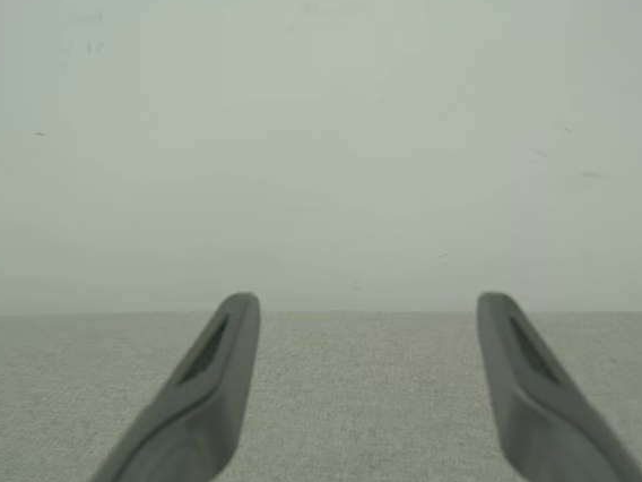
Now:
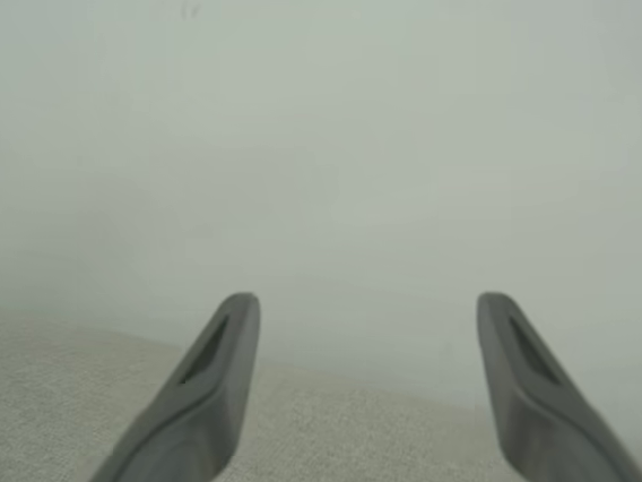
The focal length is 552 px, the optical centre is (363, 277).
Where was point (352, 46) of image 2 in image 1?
[235, 54]
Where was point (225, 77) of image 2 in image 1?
[136, 92]
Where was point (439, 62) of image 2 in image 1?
[305, 57]
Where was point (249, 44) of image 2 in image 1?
[151, 63]
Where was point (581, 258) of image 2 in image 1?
[441, 191]
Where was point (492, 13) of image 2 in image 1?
[338, 14]
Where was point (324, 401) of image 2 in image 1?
[260, 322]
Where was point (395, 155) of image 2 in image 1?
[286, 135]
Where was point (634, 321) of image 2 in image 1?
[489, 232]
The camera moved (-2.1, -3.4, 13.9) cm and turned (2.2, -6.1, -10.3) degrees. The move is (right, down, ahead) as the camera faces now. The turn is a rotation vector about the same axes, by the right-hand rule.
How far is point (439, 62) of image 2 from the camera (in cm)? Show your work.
In image 1: (305, 57)
Lens distortion: small
Without the rotation = (305, 57) rotated by (-2.2, 6.1, 10.3) degrees = (402, 80)
Disparity in x = 402 - 439 = -37 px
Pixels from centre = 402 - 363 = 39 px
Depth = (focal length × move right - pixels from centre × move ahead) / disparity = (552 × (-2.1) - 39 × 13.9) / (-37) = (-1159.2 - 542.1) / (-37) = -1701.3 / (-37) = 46.0 cm
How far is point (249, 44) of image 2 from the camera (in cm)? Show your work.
In image 1: (151, 63)
Lens distortion: small
Without the rotation = (151, 63) rotated by (-2.2, 6.1, 10.3) degrees = (256, 65)
Disparity in y = 65 - 44 = 21 px
Pixels from centre = 65 - 277 = -212 px
Depth = (focal length × move down - pixels from centre × move ahead) / disparity = (552 × (-3.4) - (-212) × 13.9) / 21 = (-1876.8 - (-2946.8)) / 21 = 1070 / 21 = 51.0 cm
